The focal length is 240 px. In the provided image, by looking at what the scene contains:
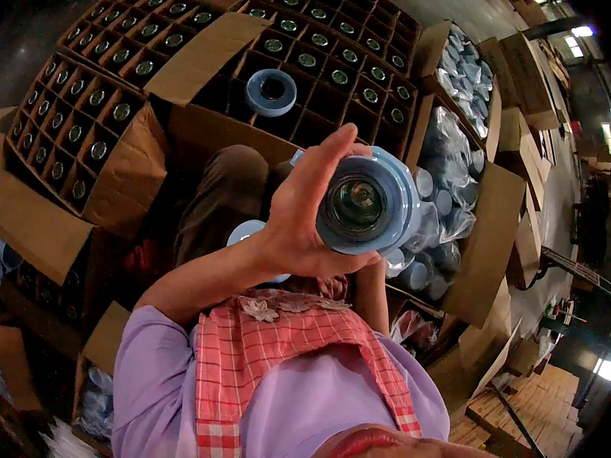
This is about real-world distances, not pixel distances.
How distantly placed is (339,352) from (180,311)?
17.9 centimetres

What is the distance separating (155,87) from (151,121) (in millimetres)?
92

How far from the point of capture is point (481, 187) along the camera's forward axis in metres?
0.767

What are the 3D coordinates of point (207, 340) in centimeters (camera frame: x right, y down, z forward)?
(-8.9, 10.5, 19.0)

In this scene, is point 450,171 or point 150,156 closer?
point 150,156

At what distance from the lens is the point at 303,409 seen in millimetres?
160

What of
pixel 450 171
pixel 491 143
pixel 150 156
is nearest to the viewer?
pixel 150 156

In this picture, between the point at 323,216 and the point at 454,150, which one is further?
the point at 454,150

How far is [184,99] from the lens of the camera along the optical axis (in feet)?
1.384

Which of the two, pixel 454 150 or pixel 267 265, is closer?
pixel 267 265

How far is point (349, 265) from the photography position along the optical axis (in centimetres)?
19.3

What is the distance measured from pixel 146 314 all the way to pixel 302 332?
18.1 centimetres

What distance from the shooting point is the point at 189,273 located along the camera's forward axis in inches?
9.19

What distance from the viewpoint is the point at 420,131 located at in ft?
2.169

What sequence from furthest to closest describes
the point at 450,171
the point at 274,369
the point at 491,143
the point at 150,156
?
1. the point at 491,143
2. the point at 450,171
3. the point at 150,156
4. the point at 274,369

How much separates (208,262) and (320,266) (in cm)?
12.4

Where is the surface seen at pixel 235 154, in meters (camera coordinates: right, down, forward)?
(-0.104, -0.114, 0.336)

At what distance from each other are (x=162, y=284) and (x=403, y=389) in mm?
307

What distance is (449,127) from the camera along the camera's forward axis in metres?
0.662

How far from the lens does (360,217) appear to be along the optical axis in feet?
0.649

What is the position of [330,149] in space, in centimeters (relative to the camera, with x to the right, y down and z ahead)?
(1.6, -5.0, 14.3)

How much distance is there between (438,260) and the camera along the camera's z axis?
2.448 feet

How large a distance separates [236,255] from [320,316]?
0.397ft
